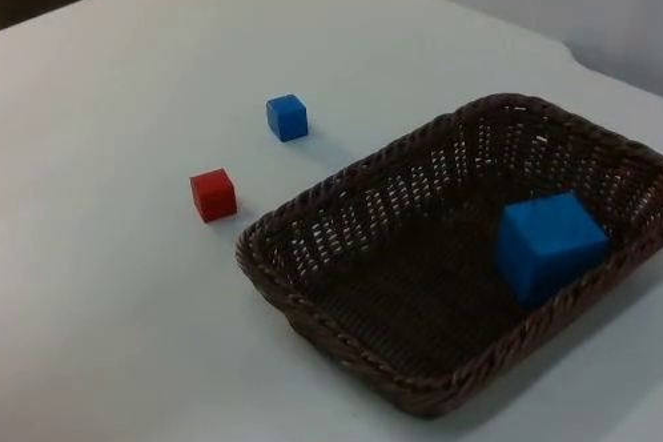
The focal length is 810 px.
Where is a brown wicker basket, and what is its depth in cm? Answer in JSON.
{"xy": [374, 262], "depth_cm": 59.7}
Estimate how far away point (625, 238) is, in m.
0.597
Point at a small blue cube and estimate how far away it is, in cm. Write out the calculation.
Pixel: (553, 241)
Opposite edges: (500, 271), (587, 211)
Apparent size = sqrt((587 - 500)^2 + (271 - 211)^2) = 106 px
Real size ≈ 6.9 cm
Depth = focal length * real size / apparent size = 810 * 6.9 / 106 = 52.7 cm
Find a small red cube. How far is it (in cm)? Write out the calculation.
Pixel: (215, 201)
Opposite edges: (208, 173), (220, 217)
Apparent size = sqrt((220 - 208)^2 + (217 - 173)^2) = 46 px
Real size ≈ 3.6 cm
Depth = focal length * real size / apparent size = 810 * 3.6 / 46 = 63.4 cm
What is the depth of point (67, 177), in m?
0.721
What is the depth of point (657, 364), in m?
0.526
